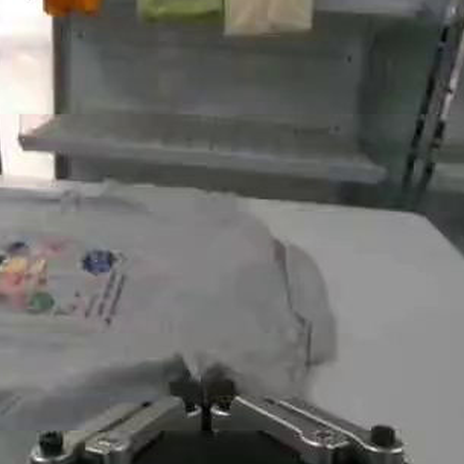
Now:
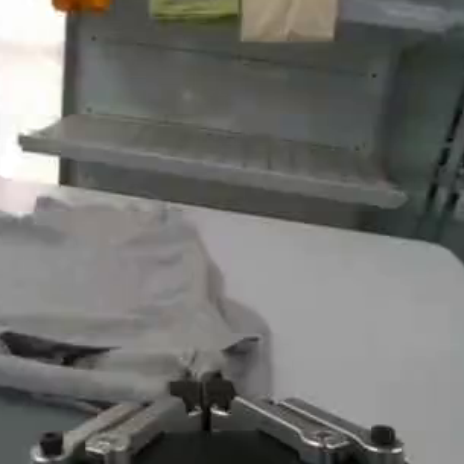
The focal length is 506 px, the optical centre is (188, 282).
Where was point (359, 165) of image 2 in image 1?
[341, 143]
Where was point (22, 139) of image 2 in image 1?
[21, 138]
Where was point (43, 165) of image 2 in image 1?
[39, 161]
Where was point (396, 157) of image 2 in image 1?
[374, 134]
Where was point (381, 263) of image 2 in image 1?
[369, 233]
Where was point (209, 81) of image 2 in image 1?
[194, 71]
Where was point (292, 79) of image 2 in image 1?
[273, 66]
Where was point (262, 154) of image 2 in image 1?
[250, 139]
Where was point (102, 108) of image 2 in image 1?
[94, 104]
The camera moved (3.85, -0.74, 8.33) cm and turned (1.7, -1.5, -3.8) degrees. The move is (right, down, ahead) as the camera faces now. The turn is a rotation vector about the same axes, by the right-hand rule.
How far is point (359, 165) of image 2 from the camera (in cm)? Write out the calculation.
Same point in image 1: (341, 143)
Lens distortion: small
Corrected for the turn = (341, 143) rotated by (-1.7, 1.5, 3.8) degrees = (363, 169)
Shift in x = 363 - 359 = 4 px, too small to triangulate
Depth by eye ≈ 130.2 cm
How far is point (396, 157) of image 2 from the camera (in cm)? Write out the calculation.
Same point in image 1: (374, 134)
Lens distortion: small
Corrected for the turn = (374, 134) rotated by (-1.7, 1.5, 3.8) degrees = (397, 162)
Shift in y = 162 - 157 = 5 px, too small to triangulate
Depth by eye ≈ 133.9 cm
